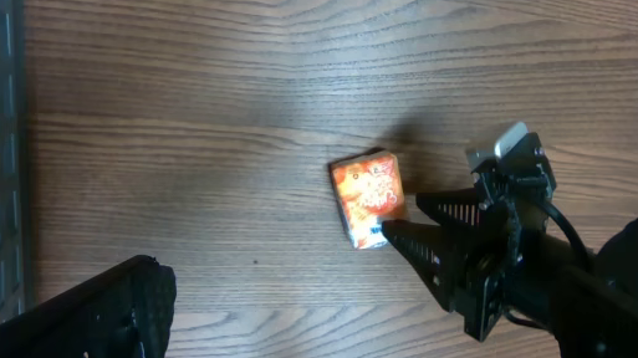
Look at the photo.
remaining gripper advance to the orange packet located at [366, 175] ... 8.2 inches
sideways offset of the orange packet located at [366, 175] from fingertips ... Right by 0.2 inches
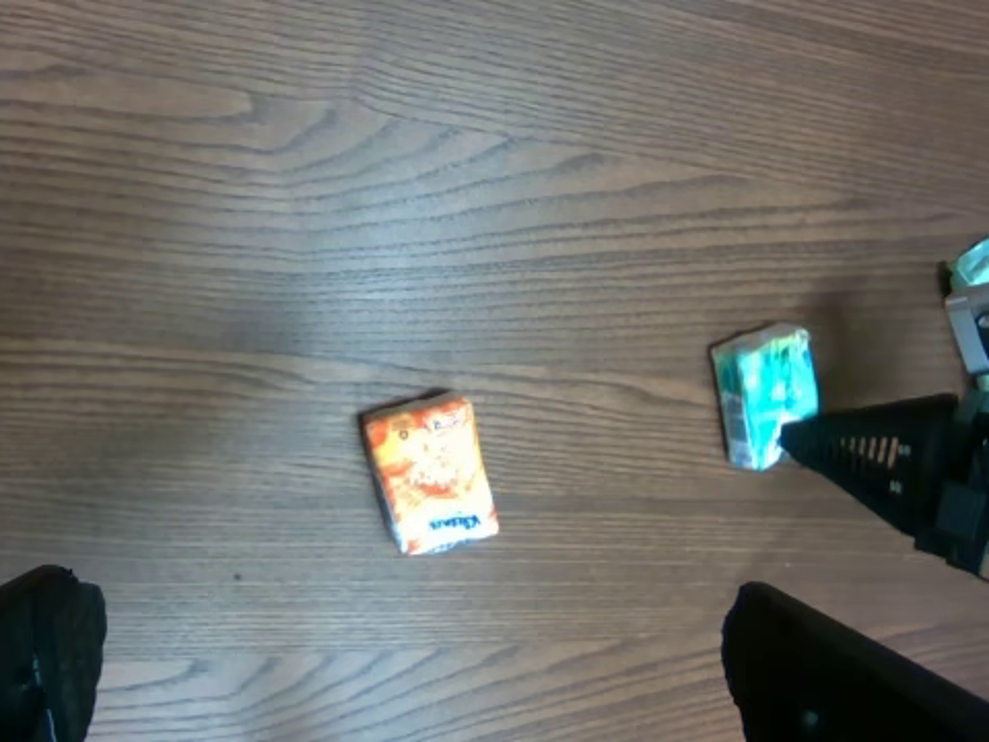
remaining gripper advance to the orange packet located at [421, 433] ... 8.2 inches
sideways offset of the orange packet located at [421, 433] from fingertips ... Right by 0.2 inches
